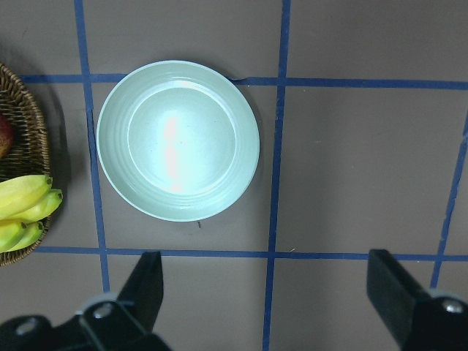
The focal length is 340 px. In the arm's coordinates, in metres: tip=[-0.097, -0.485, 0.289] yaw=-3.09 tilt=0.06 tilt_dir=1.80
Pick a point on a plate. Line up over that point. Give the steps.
Plate: at (178, 138)
Spot straight below the gripper: (251, 148)
Gap right in the image ≈ -0.092 m
Gap up in the image ≈ 0.011 m
Image right, in the arm's axes = (cos(yaw), sin(yaw)) = (cos(-3.09), sin(-3.09)) = (-0.999, -0.052)
Image up, in the arm's axes = (-sin(yaw), cos(yaw)) = (0.052, -0.999)
Move = gap right * image right + gap up * image up = -0.092 * (-0.999, -0.052) + 0.011 * (0.052, -0.999) = (0.092, -0.006) m
New position = tip + move = (-0.097, -0.485) + (0.092, -0.006) = (-0.005, -0.491) m
Distance to move = sqrt(0.092^2 + (-0.006)^2) = 0.092 m
Lined up to begin with (within 0.02 m)? 0.092 >= 0.02, so no
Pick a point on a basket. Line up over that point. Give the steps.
Basket: at (28, 157)
Spot straight below the gripper: (251, 148)
Gap right in the image ≈ -0.283 m
Gap up in the image ≈ -0.009 m
Image right, in the arm's axes = (cos(yaw), sin(yaw)) = (cos(-3.09), sin(-3.09)) = (-0.999, -0.052)
Image up, in the arm's axes = (-sin(yaw), cos(yaw)) = (0.052, -0.999)
Move = gap right * image right + gap up * image up = -0.283 * (-0.999, -0.052) + (-0.009) * (0.052, -0.999) = (0.282, 0.024) m
New position = tip + move = (-0.097, -0.485) + (0.282, 0.024) = (0.185, -0.461) m
Distance to move = sqrt(0.282^2 + 0.024^2) = 0.283 m
Lined up to begin with (within 0.02 m)? 0.283 >= 0.02, so no
